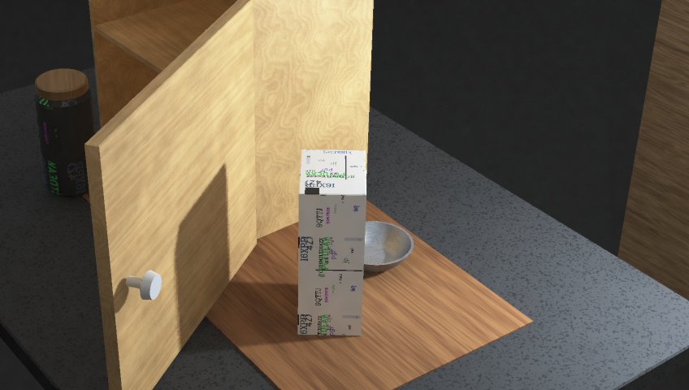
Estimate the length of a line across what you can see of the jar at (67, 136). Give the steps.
Actual span: about 15.9 cm
Edges: (59, 69), (75, 196)
Span in the image = sqrt((75 - 59)^2 + (196 - 69)^2) = 128 px
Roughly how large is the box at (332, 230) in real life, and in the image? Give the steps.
Actual span: about 19.9 cm
Edges: (332, 150), (332, 335)
Span in the image = 335 - 150 = 185 px
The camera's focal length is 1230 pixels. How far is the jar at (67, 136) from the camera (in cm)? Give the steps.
Distance from the camera = focal length * actual span / span in the image = 1230 * 15.9 / 128 = 152.8 cm
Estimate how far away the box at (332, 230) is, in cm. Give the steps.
Distance from the camera = focal length * actual span / span in the image = 1230 * 19.9 / 185 = 132.3 cm
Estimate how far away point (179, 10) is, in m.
1.65
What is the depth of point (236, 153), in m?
1.34
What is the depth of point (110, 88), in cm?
166.0
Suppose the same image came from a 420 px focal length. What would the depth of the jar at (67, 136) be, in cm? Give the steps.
Distance from the camera = focal length * actual span / span in the image = 420 * 15.9 / 128 = 52.2 cm
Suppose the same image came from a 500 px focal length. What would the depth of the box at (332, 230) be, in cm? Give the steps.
Distance from the camera = focal length * actual span / span in the image = 500 * 19.9 / 185 = 53.8 cm
